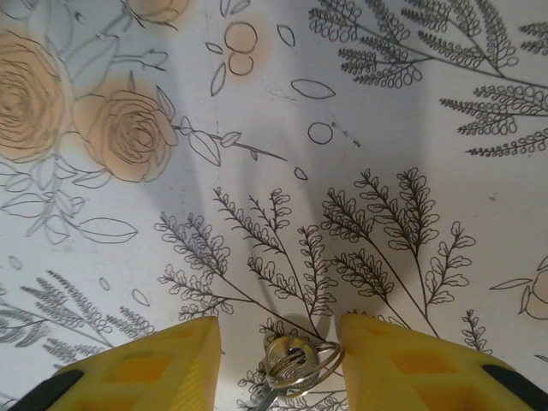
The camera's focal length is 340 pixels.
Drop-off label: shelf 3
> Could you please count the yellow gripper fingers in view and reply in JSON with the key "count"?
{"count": 2}
> how far is it the surface at x=389, y=63 to the surface at x=60, y=257
11.5 cm
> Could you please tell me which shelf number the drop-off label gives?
Shelf 3
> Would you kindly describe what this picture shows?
Two yellow gripper fingers are on either side of a small shiny metal object with rings, on a pale surface printed with orange flowers and black-outlined leafy sprigs.
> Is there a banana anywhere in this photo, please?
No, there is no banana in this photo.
> Can you see whether the surface at x=505, y=284 or the surface at x=60, y=257 is farther from the camera?
The surface at x=60, y=257
> I want to know how far the surface at x=111, y=282 is from the spot at x=295, y=365.
6.3 cm
> From the viewpoint of this shot, is the spot at x=295, y=365 under 20 cm away?
Yes
